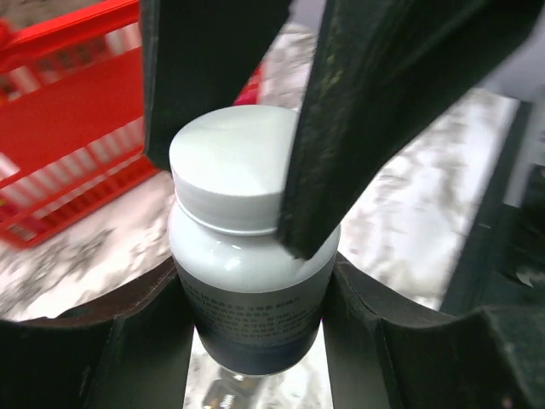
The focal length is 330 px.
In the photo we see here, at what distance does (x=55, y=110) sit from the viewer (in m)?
0.299

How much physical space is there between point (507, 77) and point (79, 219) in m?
0.737

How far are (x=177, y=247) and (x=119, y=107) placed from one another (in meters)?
0.312

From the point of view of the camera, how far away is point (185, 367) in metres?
0.117

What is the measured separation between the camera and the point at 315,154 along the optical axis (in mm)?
63

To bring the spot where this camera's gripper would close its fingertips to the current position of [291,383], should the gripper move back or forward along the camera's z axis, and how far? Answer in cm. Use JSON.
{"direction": "forward", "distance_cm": 17.5}

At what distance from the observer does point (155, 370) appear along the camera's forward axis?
0.088 meters

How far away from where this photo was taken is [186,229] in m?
0.085

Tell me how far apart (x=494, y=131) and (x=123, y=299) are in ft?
1.974

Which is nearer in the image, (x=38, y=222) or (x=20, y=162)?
(x=20, y=162)

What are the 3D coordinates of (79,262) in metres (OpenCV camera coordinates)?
(-0.233, 0.064, 0.395)

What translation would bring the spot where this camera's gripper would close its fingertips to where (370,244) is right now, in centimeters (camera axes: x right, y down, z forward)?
(12.4, 2.5, 26.1)

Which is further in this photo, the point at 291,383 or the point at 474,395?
the point at 291,383

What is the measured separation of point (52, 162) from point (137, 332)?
331mm

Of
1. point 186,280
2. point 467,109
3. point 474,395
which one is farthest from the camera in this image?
point 467,109

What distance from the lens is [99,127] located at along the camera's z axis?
0.344 metres

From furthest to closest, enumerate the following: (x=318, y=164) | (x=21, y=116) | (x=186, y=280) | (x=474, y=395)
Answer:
(x=21, y=116) > (x=186, y=280) > (x=318, y=164) > (x=474, y=395)

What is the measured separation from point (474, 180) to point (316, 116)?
19.36 inches

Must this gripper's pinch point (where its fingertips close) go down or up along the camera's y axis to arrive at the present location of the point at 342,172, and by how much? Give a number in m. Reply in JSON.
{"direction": "up", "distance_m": 0.026}

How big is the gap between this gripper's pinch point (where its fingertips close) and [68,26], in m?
0.240

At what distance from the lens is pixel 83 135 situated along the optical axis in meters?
0.338

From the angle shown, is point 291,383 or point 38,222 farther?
point 38,222

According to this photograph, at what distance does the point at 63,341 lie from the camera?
0.050 m

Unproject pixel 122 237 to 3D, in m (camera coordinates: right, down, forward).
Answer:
(-0.190, 0.036, 0.414)

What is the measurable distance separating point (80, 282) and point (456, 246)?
45.1 cm

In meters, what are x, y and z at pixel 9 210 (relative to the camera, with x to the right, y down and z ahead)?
(-0.273, 0.002, 0.340)

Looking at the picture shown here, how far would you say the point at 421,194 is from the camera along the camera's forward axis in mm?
452
